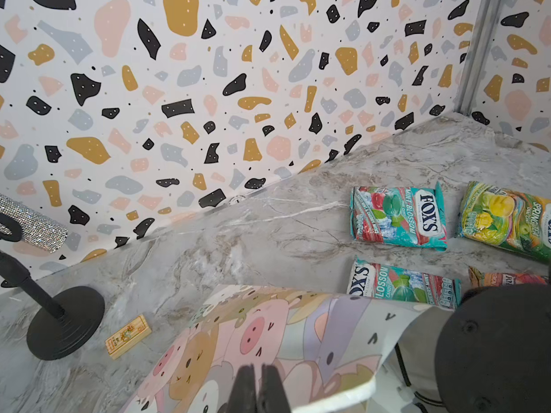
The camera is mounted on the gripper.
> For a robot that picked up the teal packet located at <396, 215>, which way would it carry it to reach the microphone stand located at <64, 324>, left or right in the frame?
Left.
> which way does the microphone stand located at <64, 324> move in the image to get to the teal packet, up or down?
Up.
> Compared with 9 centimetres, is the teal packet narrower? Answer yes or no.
No.
